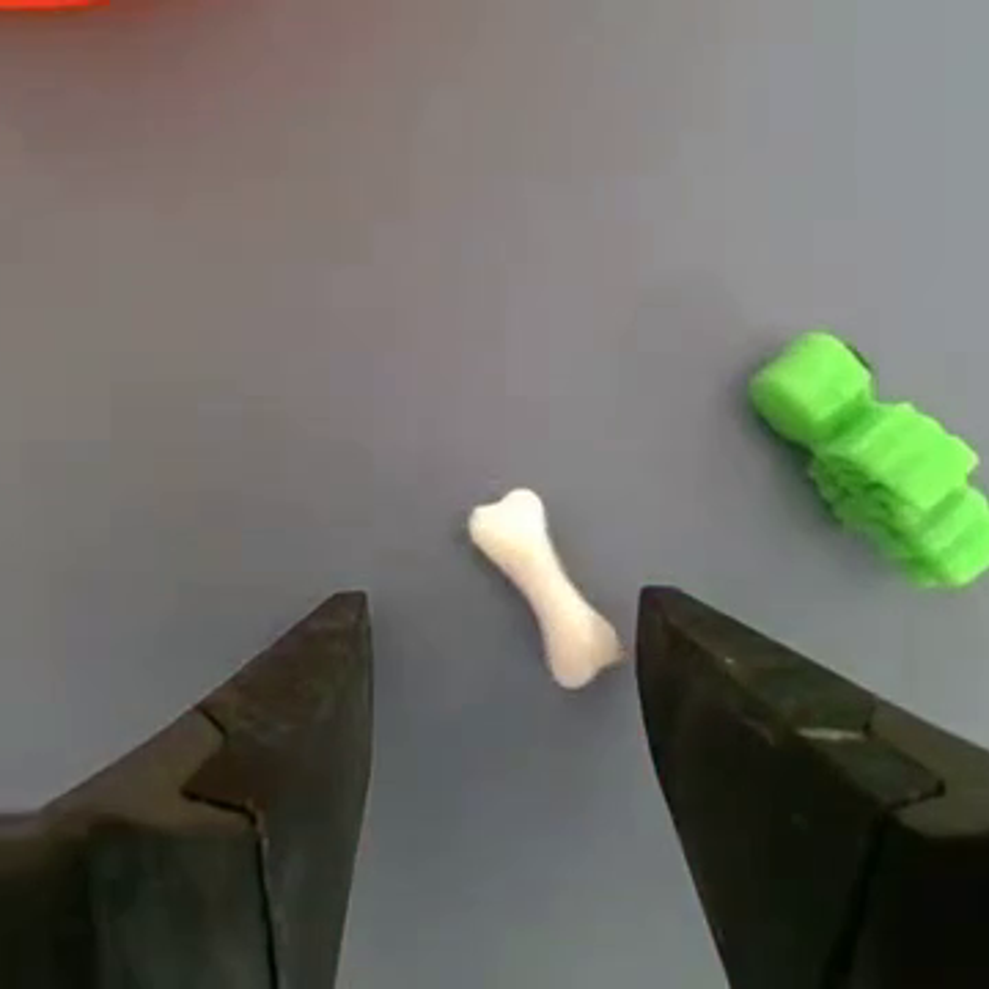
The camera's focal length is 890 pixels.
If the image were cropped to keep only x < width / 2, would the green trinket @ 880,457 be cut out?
Yes
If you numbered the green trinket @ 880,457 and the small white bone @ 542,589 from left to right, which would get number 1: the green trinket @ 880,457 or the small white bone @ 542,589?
The small white bone
